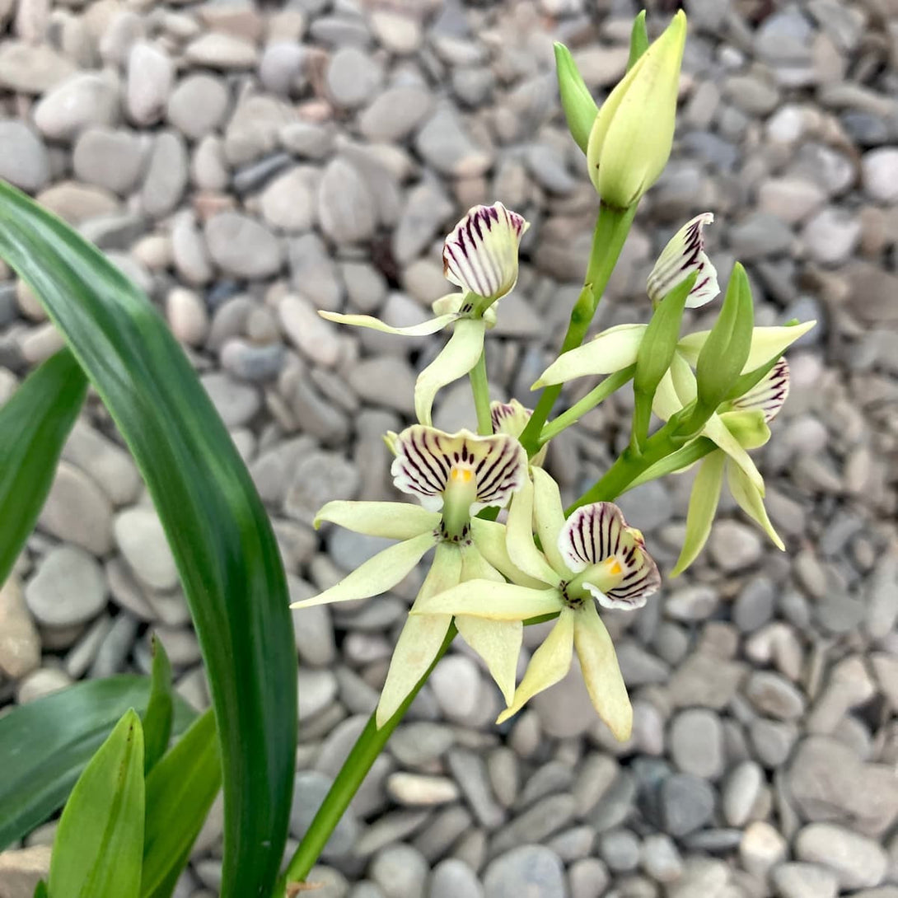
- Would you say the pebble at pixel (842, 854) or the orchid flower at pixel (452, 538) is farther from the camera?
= pebble
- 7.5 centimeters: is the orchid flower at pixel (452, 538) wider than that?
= no
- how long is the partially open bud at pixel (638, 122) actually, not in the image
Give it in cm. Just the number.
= 4
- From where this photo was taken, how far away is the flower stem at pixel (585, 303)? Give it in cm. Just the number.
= 26
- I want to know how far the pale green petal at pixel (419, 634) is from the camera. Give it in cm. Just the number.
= 26
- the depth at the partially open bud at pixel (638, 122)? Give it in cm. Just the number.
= 25
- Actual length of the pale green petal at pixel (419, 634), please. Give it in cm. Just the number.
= 4
